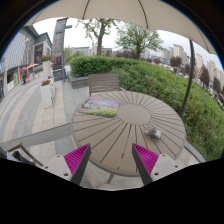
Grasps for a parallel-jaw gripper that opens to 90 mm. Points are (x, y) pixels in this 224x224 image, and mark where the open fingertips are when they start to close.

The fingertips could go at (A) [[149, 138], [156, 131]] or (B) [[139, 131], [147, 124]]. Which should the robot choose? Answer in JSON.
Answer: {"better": "A", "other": "misses"}

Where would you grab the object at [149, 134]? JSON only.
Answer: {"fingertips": [[153, 140], [161, 134]]}

